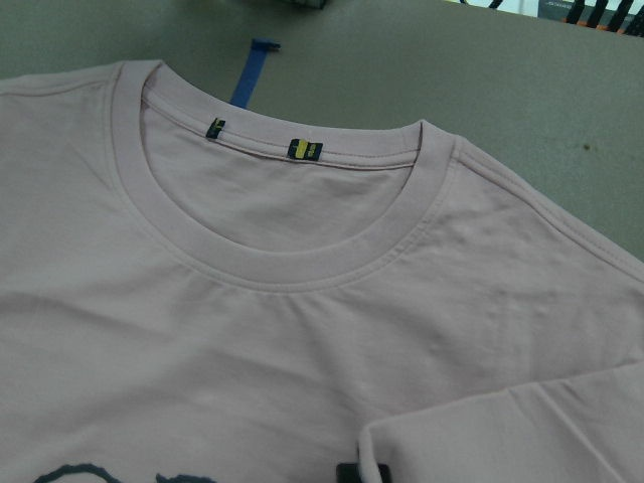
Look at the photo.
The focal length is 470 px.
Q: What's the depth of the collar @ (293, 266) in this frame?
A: Around 231 mm.
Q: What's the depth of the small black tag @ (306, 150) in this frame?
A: Around 250 mm.
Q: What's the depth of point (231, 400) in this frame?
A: Around 212 mm.
